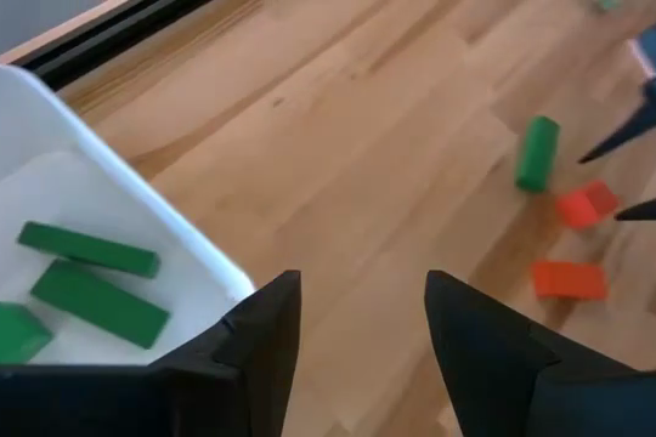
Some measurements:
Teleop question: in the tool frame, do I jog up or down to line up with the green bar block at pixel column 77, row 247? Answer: down
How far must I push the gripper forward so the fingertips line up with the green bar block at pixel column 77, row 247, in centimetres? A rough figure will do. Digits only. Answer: 12
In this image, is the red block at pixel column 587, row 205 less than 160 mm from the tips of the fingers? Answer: no
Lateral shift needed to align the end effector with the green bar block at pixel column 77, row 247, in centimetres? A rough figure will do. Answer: left by 17
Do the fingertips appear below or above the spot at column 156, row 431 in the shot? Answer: above
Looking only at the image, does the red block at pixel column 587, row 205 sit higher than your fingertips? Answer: yes
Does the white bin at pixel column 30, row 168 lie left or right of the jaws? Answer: left
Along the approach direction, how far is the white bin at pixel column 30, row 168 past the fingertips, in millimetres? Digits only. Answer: 163
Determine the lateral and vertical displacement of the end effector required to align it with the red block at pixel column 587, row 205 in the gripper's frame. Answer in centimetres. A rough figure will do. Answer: right by 21, down by 5
